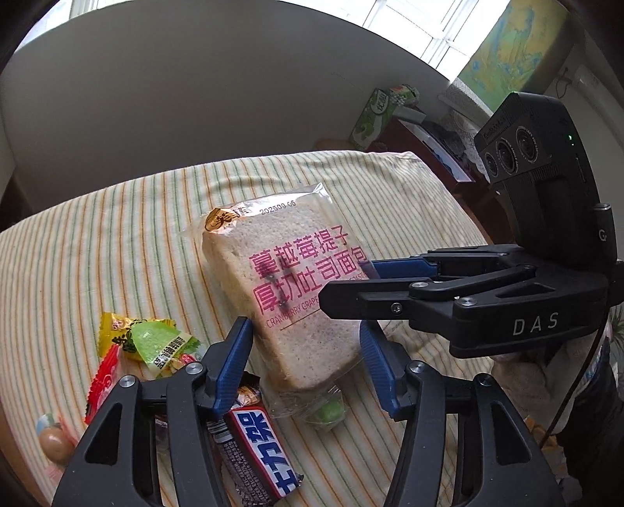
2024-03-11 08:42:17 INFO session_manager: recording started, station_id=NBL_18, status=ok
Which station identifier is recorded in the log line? The station identifier recorded in the log line is NBL_18.
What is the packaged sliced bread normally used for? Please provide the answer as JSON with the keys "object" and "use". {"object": "packaged sliced bread", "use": "eating, for example as toast or in sandwiches"}
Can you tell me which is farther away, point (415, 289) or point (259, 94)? Point (259, 94).
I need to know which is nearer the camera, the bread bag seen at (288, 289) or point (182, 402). Point (182, 402).
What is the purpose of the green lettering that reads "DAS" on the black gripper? The "DAS" lettering is white or light grey, not green.
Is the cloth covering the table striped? Yes, it is striped.
